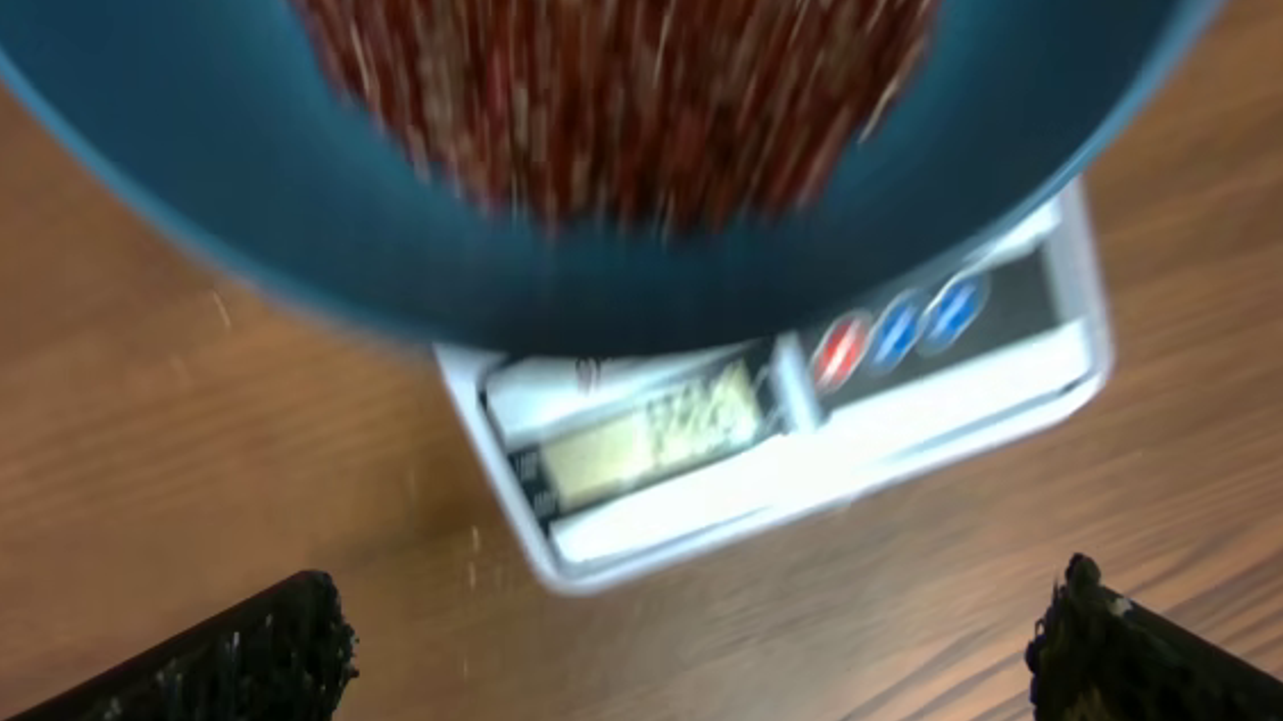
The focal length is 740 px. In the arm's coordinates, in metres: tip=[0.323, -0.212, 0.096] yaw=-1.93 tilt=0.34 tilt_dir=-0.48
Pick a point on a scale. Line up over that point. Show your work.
Scale: at (656, 456)
Where the gripper would land: (690, 452)
Offset right in the image: about -0.008 m
Offset up in the image: about -0.001 m
Image right, in the arm's axes = (cos(yaw), sin(yaw)) = (cos(-1.93), sin(-1.93)) = (-0.352, -0.936)
Image up, in the arm's axes = (-sin(yaw), cos(yaw)) = (0.936, -0.352)
Move = offset right * image right + offset up * image up = -0.008 * (-0.352, -0.936) + (-0.001) * (0.936, -0.352) = (0.002, 0.008) m
New position = tip + move = (0.323, -0.212) + (0.002, 0.008) = (0.325, -0.204) m
Distance to move = sqrt(0.002^2 + 0.008^2) = 0.008 m
Lined up to begin with (within 0.02 m)? 0.008 < 0.02, so yes
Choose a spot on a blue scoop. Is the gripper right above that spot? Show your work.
Blue scoop: at (142, 37)
Where the gripper would land: (690, 452)
Offset right in the image: about -0.077 m
Offset up in the image: about 0.075 m
Image right, in the arm's axes = (cos(yaw), sin(yaw)) = (cos(-1.93), sin(-1.93)) = (-0.352, -0.936)
Image up, in the arm's axes = (-sin(yaw), cos(yaw)) = (0.936, -0.352)
Move = offset right * image right + offset up * image up = -0.077 * (-0.352, -0.936) + 0.075 * (0.936, -0.352) = (0.097, 0.046) m
New position = tip + move = (0.323, -0.212) + (0.097, 0.046) = (0.420, -0.166) m
Distance to move = sqrt(0.097^2 + 0.046^2) = 0.107 m
Lined up (within 0.02 m)? 0.107 >= 0.02, so no
